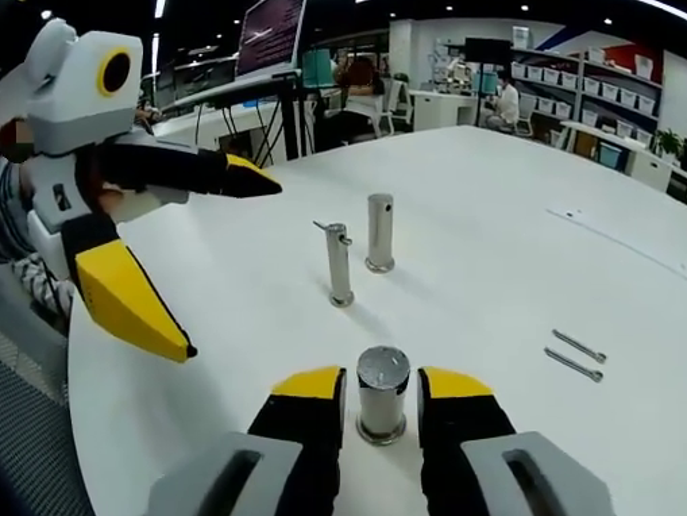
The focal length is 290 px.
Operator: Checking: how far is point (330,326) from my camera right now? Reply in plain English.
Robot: The distance between the camera and point (330,326) comes out to 19.6 centimetres.
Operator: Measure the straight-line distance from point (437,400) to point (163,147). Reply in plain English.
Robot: A string stretched from point (437,400) to point (163,147) would measure 20.2 centimetres.
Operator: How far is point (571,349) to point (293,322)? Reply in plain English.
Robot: Point (571,349) and point (293,322) sit about 20.5 centimetres from each other.
